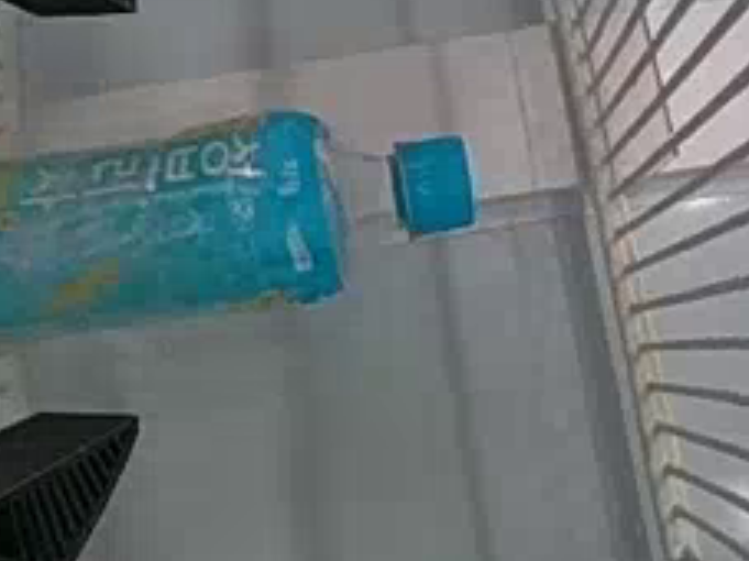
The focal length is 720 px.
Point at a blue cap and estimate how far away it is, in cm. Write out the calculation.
Location: (437, 183)
Endpoints: (427, 136), (440, 231)
Size in pixels = sqrt((440 - 427)^2 + (231 - 136)^2) = 96 px
Physical size ≈ 3.1 cm
Distance from the camera = focal length * physical size / size in pixels = 720 * 3.1 / 96 = 23.2 cm
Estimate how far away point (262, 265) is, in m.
0.215
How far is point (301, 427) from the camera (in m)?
0.345
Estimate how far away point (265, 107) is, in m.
0.359
